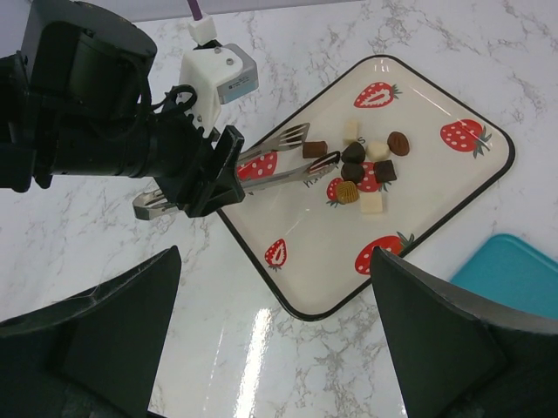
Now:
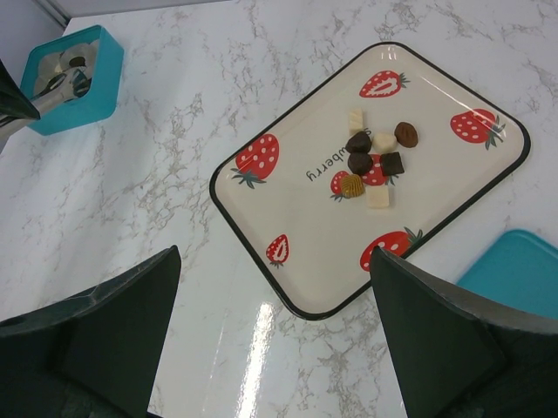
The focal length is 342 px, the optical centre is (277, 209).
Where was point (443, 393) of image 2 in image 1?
on the gripper
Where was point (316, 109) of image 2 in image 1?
[313, 118]
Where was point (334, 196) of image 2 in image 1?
[330, 202]
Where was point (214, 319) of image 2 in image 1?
[215, 320]
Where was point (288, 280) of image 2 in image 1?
[285, 283]
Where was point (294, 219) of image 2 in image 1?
[291, 224]
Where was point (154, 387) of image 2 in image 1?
[155, 387]
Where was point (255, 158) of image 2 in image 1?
[254, 165]
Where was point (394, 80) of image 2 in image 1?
[387, 91]
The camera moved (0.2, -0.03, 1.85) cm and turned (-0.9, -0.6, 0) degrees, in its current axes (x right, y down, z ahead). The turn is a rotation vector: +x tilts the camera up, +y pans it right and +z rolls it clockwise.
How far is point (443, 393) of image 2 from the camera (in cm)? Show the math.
Match in image 1: it moves with the camera, so can't triangulate
Estimated depth ≈ 8.5 cm
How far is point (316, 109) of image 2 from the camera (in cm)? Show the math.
Match in image 1: (313, 118)
Lens distortion: small
Corrected for the turn = (313, 118) rotated by (0.9, 0.6, 0) degrees = (317, 112)
Disparity in y = 112 − 109 = 3 px, too small to triangulate
Estimated depth ≈ 50.5 cm
